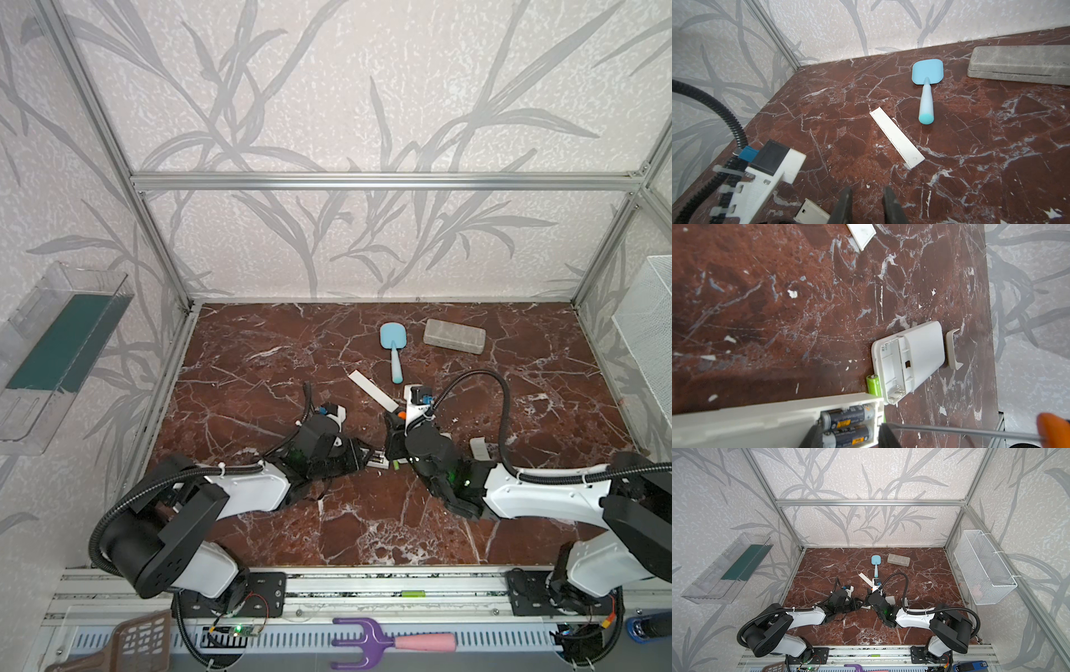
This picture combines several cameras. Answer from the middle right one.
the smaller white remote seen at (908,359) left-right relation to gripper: right
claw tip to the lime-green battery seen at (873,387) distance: 6.4cm
